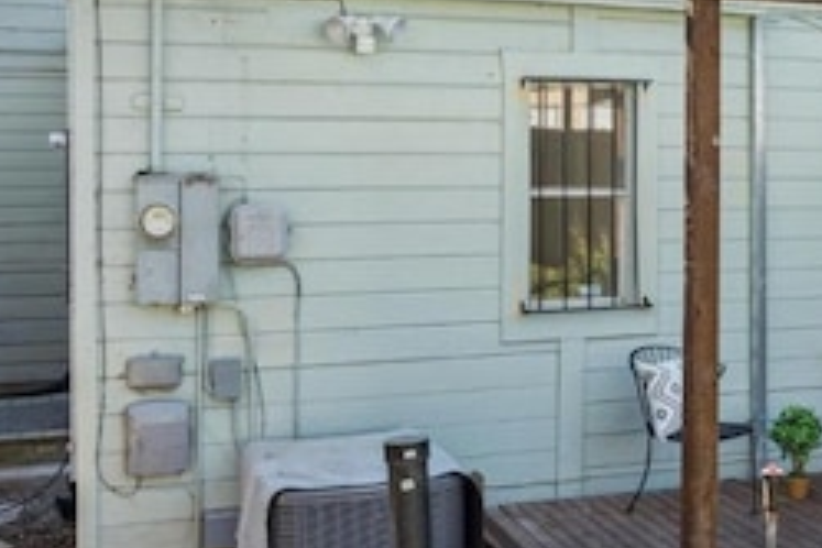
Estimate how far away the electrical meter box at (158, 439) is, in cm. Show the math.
Edges: (155, 398), (155, 479)
Actual size ≈ 35.5 cm
Apparent size = 479 − 398 = 81 px
Focal length ≈ 1230 px
Distance = focal length × actual size / apparent size = 1230 × 35.5 / 81 = 539.1 cm
